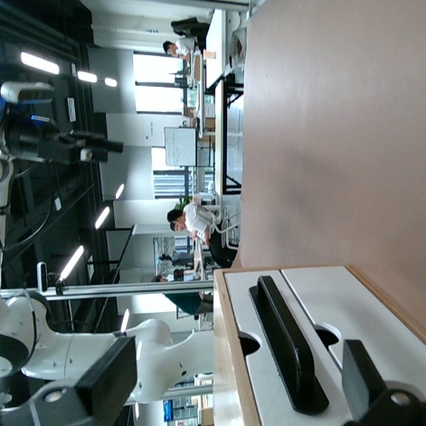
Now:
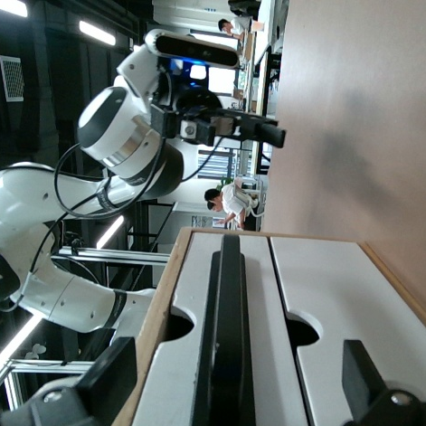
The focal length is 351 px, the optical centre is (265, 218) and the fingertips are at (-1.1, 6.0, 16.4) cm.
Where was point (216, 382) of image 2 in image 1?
[302, 369]
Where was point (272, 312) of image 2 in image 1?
[305, 326]
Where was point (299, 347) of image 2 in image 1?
[331, 346]
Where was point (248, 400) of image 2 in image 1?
[315, 379]
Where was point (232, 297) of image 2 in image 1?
[290, 320]
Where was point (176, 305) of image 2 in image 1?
[242, 330]
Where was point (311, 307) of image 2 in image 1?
[329, 320]
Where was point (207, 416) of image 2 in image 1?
[297, 389]
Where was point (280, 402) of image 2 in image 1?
[331, 378]
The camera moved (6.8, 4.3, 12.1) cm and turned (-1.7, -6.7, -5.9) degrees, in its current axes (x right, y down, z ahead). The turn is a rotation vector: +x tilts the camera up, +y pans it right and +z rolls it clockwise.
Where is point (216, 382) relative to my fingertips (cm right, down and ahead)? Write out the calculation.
In image 1: (302, 369)
Lens distortion: small
With the camera's turn undone = (302, 369) rotated by (1.7, 6.7, 5.9) degrees = (328, 364)
Shift in x = 328 − 216 = 112 px
Pixels from centre = 328 − 265 = 63 px
Depth = (focal length × move right − pixels from centre × move ahead) / shift = (351 × 6.8 − 63 × 12.1) / 112 = (2386.8 − 762.3) / 112 = 1624.5 / 112 = 14.5 cm
Right of the camera = (x − centre x) × depth / focal length = (216 − 265) × 14.5 / 351 = -2.0 cm
Down from the camera = (y − centre y) × depth / focal length = (382 − 218) × 14.5 / 351 = 6.8 cm
Offset = (right, down, depth) − fingertips = (-2.0, 6.8, 14.5) − (-1.1, 6.0, 16.4) = (-0.9, 0.8, -1.9) cm
If I closed now, would that point be between the fingertips? yes
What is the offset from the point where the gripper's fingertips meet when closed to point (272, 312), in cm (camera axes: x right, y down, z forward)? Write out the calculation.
In image 1: (305, 326)
Lens distortion: small
With the camera's turn undone = (305, 326) rotated by (1.7, 6.7, 5.9) degrees = (336, 322)
Shift in x = 336 − 272 = 64 px
Pixels from centre = 336 − 265 = 71 px
Depth = (focal length × move right − pixels from centre × move ahead) / shift = (351 × 6.8 − 71 × 12.1) / 64 = (2386.8 − 859.1) / 64 = 1527.7 / 64 = 23.9 cm
Right of the camera = (x − centre x) × depth / focal length = (272 − 265) × 23.9 / 351 = 0.5 cm
Down from the camera = (y − centre y) × depth / focal length = (312 − 218) × 23.9 / 351 = 6.4 cm
Offset = (right, down, depth) − fingertips = (0.5, 6.4, 23.9) − (-1.1, 6.0, 16.4) = (1.6, 0.4, 7.5) cm
If I closed now, would that point be between the fingertips? no
